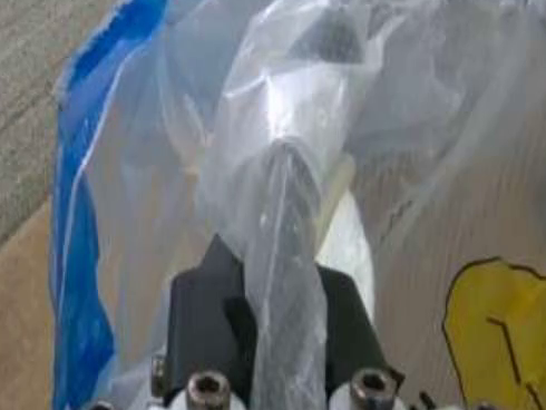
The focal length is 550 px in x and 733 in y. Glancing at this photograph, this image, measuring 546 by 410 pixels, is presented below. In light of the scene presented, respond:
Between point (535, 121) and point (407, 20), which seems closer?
point (407, 20)

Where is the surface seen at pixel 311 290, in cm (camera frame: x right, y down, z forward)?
(0.7, 1.3, 10.6)

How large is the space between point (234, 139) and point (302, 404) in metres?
0.054

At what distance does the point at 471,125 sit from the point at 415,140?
0.077 ft

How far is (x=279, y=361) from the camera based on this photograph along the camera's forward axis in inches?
3.92

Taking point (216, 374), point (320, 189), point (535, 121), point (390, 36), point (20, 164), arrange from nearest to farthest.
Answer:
point (216, 374) → point (320, 189) → point (390, 36) → point (535, 121) → point (20, 164)

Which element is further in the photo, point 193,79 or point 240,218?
point 193,79

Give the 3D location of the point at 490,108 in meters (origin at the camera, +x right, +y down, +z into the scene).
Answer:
(0.069, -0.022, 0.184)

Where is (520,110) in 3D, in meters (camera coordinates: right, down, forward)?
(0.080, -0.022, 0.188)

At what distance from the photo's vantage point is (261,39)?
0.139 metres

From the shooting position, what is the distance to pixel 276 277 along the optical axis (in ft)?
0.350

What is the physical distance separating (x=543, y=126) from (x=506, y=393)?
0.088 metres

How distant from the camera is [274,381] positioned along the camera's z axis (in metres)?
0.098

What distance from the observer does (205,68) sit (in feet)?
0.533

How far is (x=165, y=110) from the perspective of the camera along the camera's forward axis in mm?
162

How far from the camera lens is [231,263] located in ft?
0.405

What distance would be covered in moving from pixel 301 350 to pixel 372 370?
13mm

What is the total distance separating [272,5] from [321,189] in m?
0.046

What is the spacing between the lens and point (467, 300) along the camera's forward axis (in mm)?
219

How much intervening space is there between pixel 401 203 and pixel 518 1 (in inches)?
2.17

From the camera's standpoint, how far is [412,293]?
0.213 metres

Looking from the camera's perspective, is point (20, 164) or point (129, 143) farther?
point (20, 164)

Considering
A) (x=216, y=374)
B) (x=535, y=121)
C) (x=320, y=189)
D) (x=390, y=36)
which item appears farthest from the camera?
(x=535, y=121)
